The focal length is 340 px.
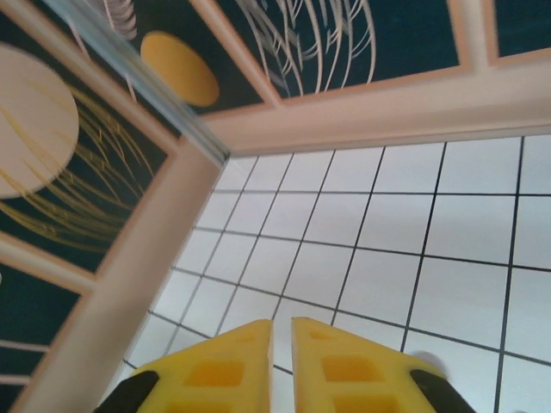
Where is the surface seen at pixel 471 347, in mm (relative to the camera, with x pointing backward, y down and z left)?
(-375, 153, -218)

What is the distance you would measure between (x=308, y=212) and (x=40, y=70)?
53.9 cm

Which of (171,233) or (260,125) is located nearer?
(260,125)

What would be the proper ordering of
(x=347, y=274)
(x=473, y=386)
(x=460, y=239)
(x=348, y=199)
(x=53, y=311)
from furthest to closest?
(x=53, y=311), (x=348, y=199), (x=347, y=274), (x=460, y=239), (x=473, y=386)

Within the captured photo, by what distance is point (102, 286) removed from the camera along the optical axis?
0.692 meters

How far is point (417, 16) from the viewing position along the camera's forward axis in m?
0.422

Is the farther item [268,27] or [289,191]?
[289,191]

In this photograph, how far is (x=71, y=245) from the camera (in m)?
0.649

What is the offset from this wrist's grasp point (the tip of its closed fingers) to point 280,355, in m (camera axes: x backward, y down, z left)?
(-0.399, 0.177, -0.005)

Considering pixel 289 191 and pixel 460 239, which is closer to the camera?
pixel 460 239

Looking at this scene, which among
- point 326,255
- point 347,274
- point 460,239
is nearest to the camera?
point 460,239

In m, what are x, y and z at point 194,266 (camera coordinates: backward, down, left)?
(-0.704, 0.116, 0.168)

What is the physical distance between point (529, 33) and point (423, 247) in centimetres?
28.2

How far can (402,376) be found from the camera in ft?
0.199

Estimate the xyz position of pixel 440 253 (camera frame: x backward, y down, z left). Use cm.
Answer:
(-44.8, 5.7, -21.9)

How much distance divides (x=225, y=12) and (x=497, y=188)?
0.472 m

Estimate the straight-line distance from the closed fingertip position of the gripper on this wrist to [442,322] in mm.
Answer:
381

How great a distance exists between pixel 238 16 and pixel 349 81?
200 mm

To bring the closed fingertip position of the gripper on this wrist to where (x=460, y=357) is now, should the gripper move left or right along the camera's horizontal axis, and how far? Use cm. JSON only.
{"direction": "right", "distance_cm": 20.4}

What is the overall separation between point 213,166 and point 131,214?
0.255 meters

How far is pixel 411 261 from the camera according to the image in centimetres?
46.3

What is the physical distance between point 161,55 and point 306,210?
0.421m

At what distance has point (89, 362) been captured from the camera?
674mm

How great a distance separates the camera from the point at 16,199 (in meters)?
0.580

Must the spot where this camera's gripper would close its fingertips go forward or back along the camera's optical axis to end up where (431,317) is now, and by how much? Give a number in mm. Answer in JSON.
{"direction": "forward", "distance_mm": 320}

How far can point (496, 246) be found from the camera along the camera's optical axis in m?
0.416

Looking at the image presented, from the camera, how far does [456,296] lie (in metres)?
0.410
